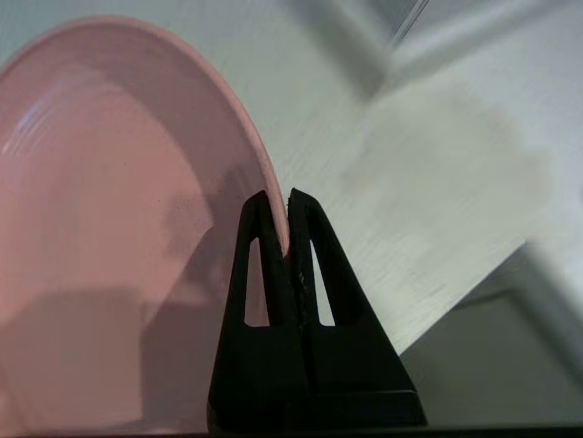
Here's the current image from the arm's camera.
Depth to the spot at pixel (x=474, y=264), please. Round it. I'd say 30 centimeters.
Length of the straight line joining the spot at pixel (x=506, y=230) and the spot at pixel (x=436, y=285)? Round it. ~8 centimeters
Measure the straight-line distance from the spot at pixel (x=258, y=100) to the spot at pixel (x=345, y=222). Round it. 13 centimeters or so.
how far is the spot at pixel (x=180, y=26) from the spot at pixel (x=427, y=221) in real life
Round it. Around 27 centimeters, point to point.
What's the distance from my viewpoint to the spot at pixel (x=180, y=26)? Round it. 34 centimeters or so.
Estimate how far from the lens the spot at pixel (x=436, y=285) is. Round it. Somewhere near 28 centimeters.
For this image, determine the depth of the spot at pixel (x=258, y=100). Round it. The spot at pixel (x=258, y=100) sits about 32 centimeters away.
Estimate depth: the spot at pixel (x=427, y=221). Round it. The depth is 31 centimeters.
